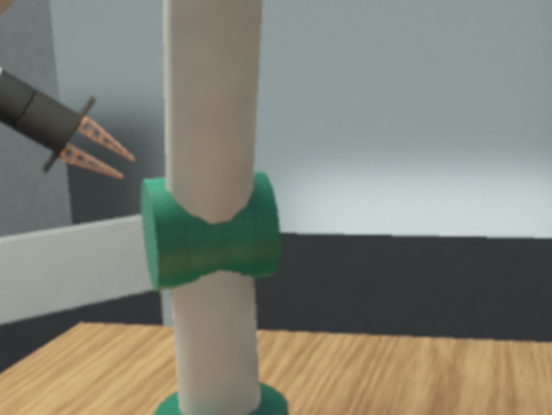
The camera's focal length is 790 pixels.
**Question:** Find the distance between pixel x=250, y=403 and the camera. A rough figure will do.
**Answer:** About 53 cm

**Question:** Report the depth value at pixel x=299, y=414. A rough figure will do.
**Answer:** About 60 cm

**Question:** For the log: distance between pixel x=290, y=414 and pixel x=129, y=271? A rough figure will do.
**Answer:** About 104 cm

**Question:** Which is the more faraway one, pixel x=489, y=414 or pixel x=136, y=278?
**Answer:** Pixel x=136, y=278

**Question:** What's the depth of pixel x=290, y=414 in this frame? A rough figure will do.
**Answer:** About 60 cm

**Question:** Find the distance between pixel x=129, y=271 and the camera. A rough figure will do.
**Answer:** About 159 cm

**Question:** Using depth, how far is pixel x=174, y=4 from pixel x=250, y=403? A rough figure will do.
**Answer:** About 26 cm

